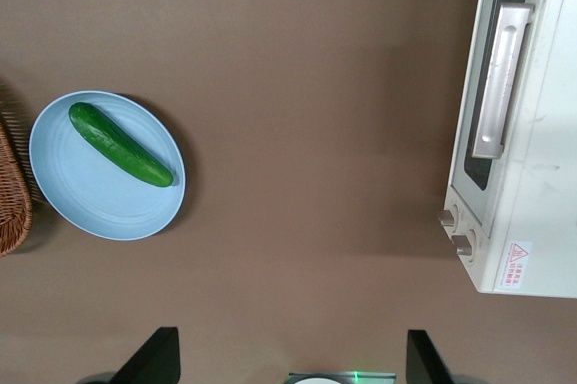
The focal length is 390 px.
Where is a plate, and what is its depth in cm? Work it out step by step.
Pixel: (90, 191)
Edges: (48, 106), (166, 224)
Apparent span = sqrt((166 - 48)^2 + (224 - 106)^2) = 167 px
Real span: about 22.7 cm
Depth = focal length * real span / apparent span = 390 * 22.7 / 167 = 53.0 cm
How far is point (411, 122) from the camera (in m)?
0.543
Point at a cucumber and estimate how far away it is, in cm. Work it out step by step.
Pixel: (90, 121)
Edges: (71, 106), (163, 186)
Apparent span = sqrt((163 - 71)^2 + (186 - 106)^2) = 122 px
Real span: about 16.1 cm
Depth = focal length * real span / apparent span = 390 * 16.1 / 122 = 51.5 cm
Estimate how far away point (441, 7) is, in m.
0.487
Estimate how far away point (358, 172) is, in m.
0.573
